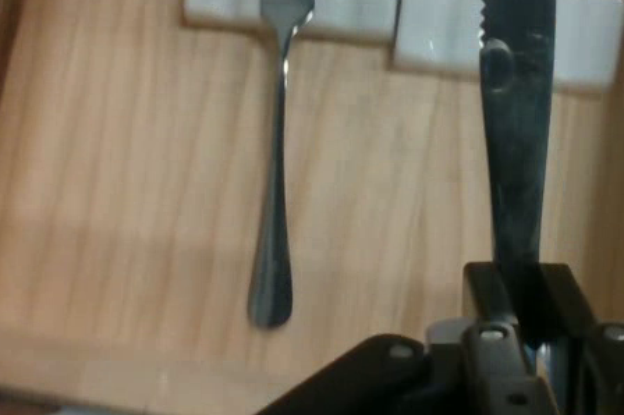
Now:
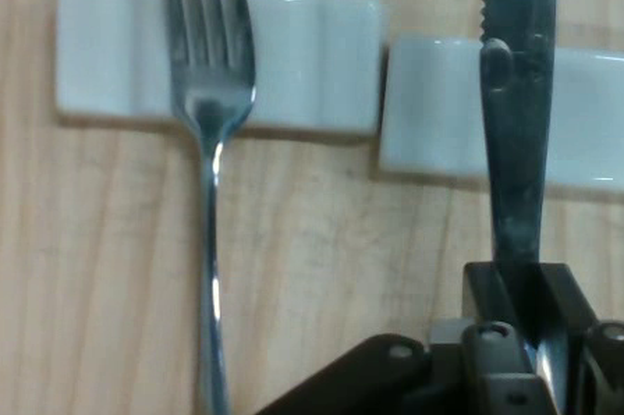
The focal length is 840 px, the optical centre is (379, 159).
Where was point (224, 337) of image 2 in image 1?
[284, 175]
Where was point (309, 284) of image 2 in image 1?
[343, 138]
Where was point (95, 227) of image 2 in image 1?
[201, 95]
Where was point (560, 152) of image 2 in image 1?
hidden
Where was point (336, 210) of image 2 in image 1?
[363, 91]
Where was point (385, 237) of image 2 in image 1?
[395, 109]
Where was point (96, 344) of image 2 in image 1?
[198, 172]
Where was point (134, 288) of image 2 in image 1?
[225, 137]
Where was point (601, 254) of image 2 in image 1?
hidden
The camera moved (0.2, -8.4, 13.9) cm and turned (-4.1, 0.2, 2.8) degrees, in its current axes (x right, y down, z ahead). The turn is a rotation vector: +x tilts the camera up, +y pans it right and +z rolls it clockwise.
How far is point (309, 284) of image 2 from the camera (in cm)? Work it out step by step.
In image 1: (343, 138)
Lens distortion: small
With the camera's turn undone = (343, 138) rotated by (4.1, -0.2, -2.8) degrees = (337, 80)
Disparity in y = 80 - 284 = -204 px
Pixels from centre = 80 - 159 = -79 px
Depth = (focal length · move down - pixels from centre · move ahead) / disparity = (840 · (-8.4) - (-79) · 13.9) / (-204) = (-7056 - (-1098.1)) / (-204) = -5957.9 / (-204) = 29.2 cm
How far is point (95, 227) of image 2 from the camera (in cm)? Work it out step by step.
In image 1: (201, 95)
Lens distortion: small
With the camera's turn undone = (201, 95) rotated by (4.1, -0.2, -2.8) degrees = (192, 43)
Disparity in y = 43 - 227 = -184 px
Pixels from centre = 43 - 159 = -116 px
Depth = (focal length · move down - pixels from centre · move ahead) / disparity = (840 · (-8.4) - (-116) · 13.9) / (-184) = (-7056 - (-1612.4)) / (-184) = -5443.6 / (-184) = 29.6 cm
